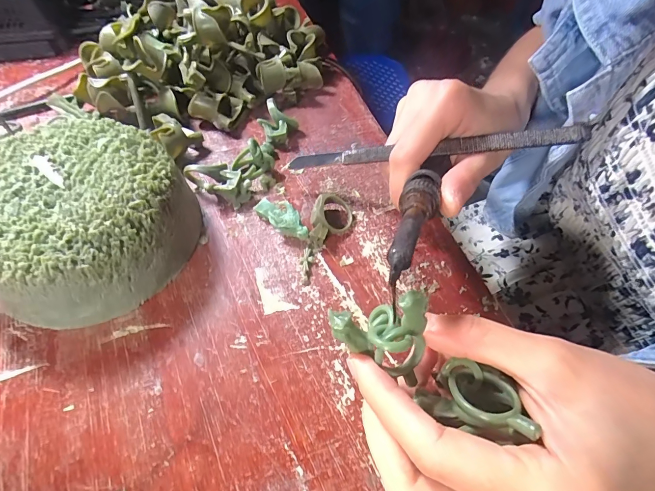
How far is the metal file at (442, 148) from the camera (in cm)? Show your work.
Edge pixels: (288, 163), (589, 133)
Physical size ≈ 17.3 cm
Apparent size = √((589 − 288)² + (163 − 133)²) = 302 px
Focal length ≈ 360 px
Depth = focal length × physical size / apparent size = 360 × 17.3 / 302 = 20.6 cm
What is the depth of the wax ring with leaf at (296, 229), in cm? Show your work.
Edge pixels: (256, 204), (308, 282)
Physical size ≈ 5.7 cm
Apparent size = √((308 − 256)² + (282 − 204)²) = 94 px
Depth = focal length × physical size / apparent size = 360 × 5.7 / 94 = 21.8 cm
